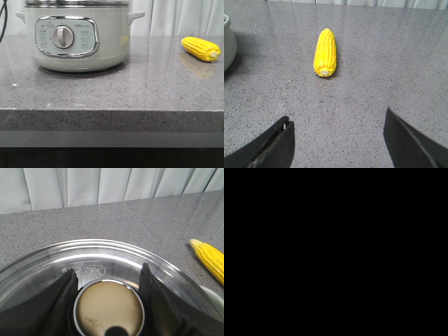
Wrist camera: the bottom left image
Question: I need to know which of pixel (163, 225) and the round beige knob at (109, 308) is farther from the camera.
Answer: pixel (163, 225)

Question: Report the point-to-point distance between the round beige knob at (109, 308) and pixel (163, 225). Give it in m. Leave out the unit.
Answer: 0.451

Question: Please give distance of pixel (65, 229) from pixel (184, 186). Give it in m. Leave out the unit.
Answer: 0.485

Question: distance camera pixel (200, 182)
Give it in m. Leave out the unit.
Answer: 0.674

Question: depth of pixel (65, 229)
Give it in m. Leave out the unit.
Answer: 0.439

Question: How far from the camera would you say pixel (48, 227) is in m? Leave out the unit.
Answer: 0.436

Question: Does pixel (48, 224) fall at a range of less than 0.3 metres from the camera? (Y/N)
Answer: N

